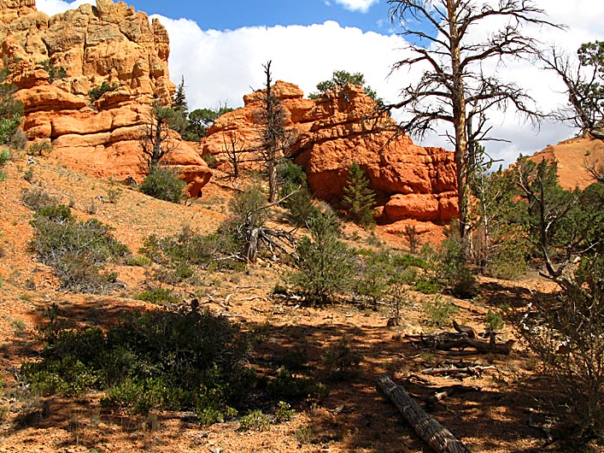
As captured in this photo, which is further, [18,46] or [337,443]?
[18,46]

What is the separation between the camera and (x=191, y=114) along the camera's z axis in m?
46.6

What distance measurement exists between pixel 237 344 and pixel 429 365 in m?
2.47

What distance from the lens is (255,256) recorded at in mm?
12882

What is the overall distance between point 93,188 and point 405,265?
34.8 ft

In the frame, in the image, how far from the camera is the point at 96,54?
5014 cm

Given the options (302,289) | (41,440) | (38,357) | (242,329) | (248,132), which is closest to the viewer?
(41,440)

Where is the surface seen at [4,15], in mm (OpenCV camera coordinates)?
(-34572, -24487, 55509)

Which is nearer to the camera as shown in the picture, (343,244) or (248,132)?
(343,244)

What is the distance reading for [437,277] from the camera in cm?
1147

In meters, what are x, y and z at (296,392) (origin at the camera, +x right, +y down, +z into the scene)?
(-0.05, 1.78, 5.07)

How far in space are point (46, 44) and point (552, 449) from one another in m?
62.3

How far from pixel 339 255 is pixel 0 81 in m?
26.4

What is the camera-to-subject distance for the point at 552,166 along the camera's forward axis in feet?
85.6

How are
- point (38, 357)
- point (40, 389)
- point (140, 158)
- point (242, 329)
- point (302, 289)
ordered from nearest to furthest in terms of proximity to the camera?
point (40, 389)
point (38, 357)
point (242, 329)
point (302, 289)
point (140, 158)

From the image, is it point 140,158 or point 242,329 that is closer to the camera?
point 242,329

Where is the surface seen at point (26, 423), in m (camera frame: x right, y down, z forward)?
(-2.36, 1.69, 4.06)

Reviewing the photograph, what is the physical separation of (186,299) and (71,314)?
88.8 inches

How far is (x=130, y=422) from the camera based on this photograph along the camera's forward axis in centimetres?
425

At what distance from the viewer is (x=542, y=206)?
14.8ft

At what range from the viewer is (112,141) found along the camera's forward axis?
2747 cm

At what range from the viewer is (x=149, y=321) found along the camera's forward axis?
5705mm

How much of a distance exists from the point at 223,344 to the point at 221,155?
2905cm
